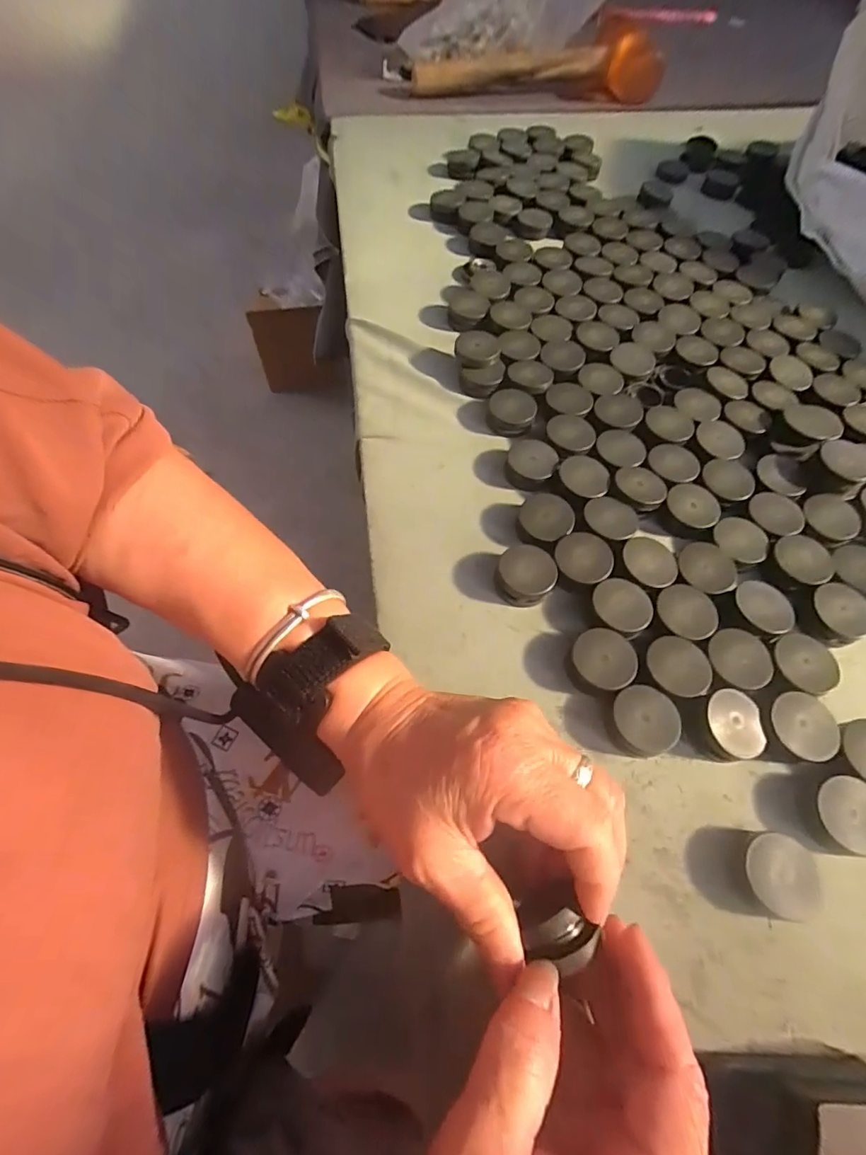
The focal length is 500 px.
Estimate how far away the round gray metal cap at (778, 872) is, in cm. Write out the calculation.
Edge pixels: (783, 834), (783, 921)
Physical size across the line of sight ≈ 3.8 cm
Size in pixels = 921 - 834 = 87 px
Distance = focal length · physical size / size in pixels = 500 · 3.8 / 87 = 21.8 cm
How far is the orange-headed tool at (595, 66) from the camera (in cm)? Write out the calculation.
Edge pixels: (410, 70), (664, 70)
Physical size across the line of sight ≈ 30.4 cm
Size in pixels = 664 - 410 = 254 px
Distance = focal length · physical size / size in pixels = 500 · 30.4 / 254 = 59.8 cm
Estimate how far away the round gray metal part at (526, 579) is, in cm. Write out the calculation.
Edge pixels: (494, 575), (558, 575)
Physical size across the line of sight ≈ 3.7 cm
Size in pixels = 558 - 494 = 64 px
Distance = focal length · physical size / size in pixels = 500 · 3.7 / 64 = 28.9 cm
